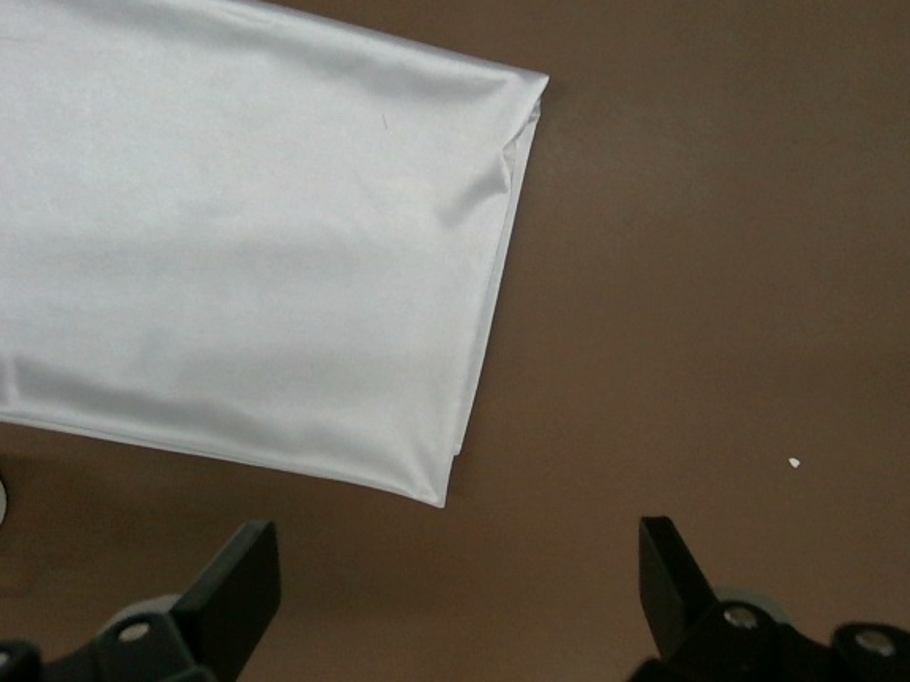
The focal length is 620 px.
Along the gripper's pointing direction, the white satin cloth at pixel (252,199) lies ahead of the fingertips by 0.319 metres.
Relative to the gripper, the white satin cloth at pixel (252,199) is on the left.
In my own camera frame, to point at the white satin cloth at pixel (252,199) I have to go up.
